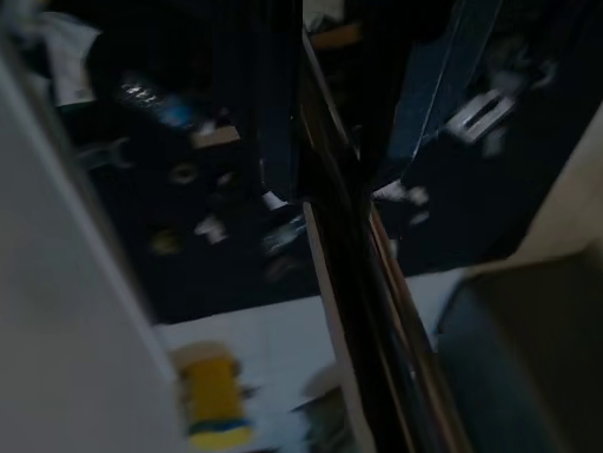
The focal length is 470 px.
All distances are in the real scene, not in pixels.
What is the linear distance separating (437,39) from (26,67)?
776mm

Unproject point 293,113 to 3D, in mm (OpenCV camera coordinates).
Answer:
(-1, -18, 77)

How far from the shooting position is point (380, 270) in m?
0.087

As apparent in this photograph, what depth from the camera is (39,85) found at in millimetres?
712

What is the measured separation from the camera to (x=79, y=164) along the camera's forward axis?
32.49 inches

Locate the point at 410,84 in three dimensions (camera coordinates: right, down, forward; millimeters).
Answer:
(16, -22, 73)

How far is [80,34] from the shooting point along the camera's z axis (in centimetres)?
67.4

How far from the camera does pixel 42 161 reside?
724mm

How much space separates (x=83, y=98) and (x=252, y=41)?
0.761 meters

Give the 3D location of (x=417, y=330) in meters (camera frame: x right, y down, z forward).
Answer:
(0.021, 0.019, 0.085)

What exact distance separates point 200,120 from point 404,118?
2.597 feet

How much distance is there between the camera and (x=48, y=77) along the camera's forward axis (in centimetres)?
70.6

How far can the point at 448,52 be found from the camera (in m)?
0.067

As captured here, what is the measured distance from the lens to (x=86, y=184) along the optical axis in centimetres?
86.5

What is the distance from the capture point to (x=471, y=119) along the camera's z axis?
996mm
